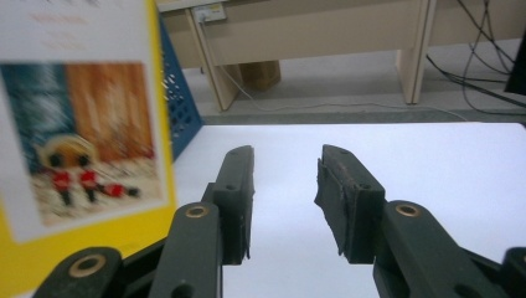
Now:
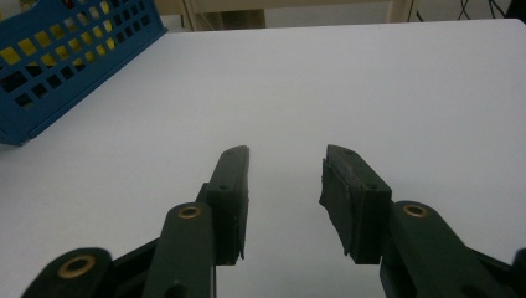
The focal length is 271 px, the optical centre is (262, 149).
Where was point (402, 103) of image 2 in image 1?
hidden
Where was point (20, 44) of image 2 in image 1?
hidden
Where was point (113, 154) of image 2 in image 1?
hidden
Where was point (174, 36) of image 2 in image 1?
[211, 129]
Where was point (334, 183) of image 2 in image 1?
on the gripper
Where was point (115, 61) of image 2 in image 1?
hidden
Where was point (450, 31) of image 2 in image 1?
[456, 134]
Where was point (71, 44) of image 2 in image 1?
hidden
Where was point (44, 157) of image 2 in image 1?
hidden
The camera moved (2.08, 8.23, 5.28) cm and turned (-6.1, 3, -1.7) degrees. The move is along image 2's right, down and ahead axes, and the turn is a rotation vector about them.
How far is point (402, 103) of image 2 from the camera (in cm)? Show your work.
Match in image 1: hidden, so can't triangulate
Estimated depth ≈ 22.3 cm
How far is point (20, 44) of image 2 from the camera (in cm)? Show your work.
Match in image 1: hidden, so can't triangulate
Estimated depth ≈ 24.8 cm
